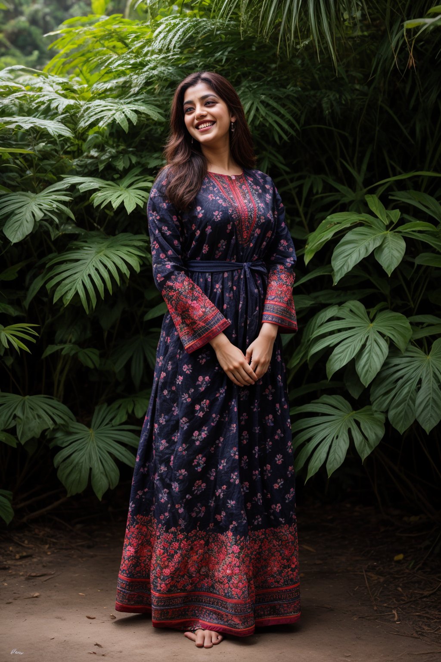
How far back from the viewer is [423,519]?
294 cm

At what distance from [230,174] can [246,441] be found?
88 cm

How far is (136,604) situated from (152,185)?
1412mm

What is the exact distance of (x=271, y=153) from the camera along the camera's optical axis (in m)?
2.82

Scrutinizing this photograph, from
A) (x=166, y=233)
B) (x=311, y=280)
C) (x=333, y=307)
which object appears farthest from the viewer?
(x=311, y=280)

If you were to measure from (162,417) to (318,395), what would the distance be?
3.24 ft

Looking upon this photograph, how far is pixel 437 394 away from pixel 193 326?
0.83 metres

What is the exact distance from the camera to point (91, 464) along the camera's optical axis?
2520mm

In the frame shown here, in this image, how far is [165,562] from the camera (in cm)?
204

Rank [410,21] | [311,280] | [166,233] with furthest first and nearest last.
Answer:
[311,280] → [166,233] → [410,21]

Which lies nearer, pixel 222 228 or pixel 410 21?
pixel 410 21

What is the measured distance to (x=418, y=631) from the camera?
6.95 feet

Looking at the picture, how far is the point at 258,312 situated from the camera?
213 cm

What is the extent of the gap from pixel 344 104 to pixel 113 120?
3.20ft

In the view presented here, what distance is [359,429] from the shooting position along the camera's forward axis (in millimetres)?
2324

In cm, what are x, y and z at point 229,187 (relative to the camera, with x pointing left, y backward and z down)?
(-3, -211, -46)

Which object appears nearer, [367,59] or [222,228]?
[222,228]

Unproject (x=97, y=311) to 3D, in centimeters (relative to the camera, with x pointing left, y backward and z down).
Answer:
(52, -279, -8)

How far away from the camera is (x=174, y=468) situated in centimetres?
204

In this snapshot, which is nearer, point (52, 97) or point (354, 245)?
point (354, 245)

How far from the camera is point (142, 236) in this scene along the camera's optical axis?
263 cm

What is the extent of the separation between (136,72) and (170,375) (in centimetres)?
144

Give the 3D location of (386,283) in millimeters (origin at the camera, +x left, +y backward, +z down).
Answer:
(-648, -2566, -186)
